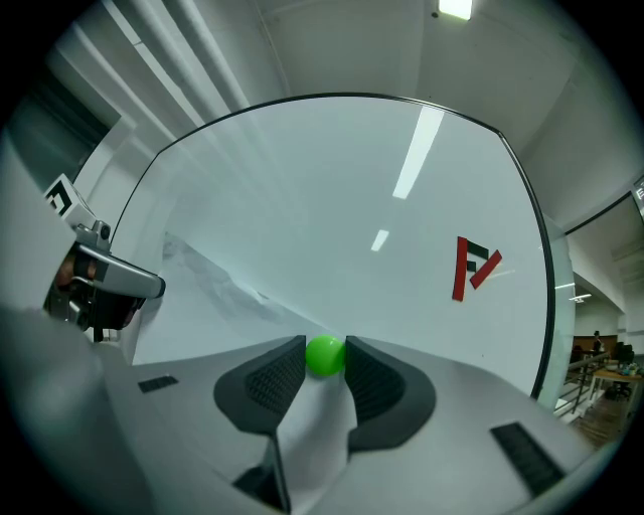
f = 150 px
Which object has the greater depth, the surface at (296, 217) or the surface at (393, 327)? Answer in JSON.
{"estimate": "surface at (296, 217)"}
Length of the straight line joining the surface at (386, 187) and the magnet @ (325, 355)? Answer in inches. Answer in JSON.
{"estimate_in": 6.3}
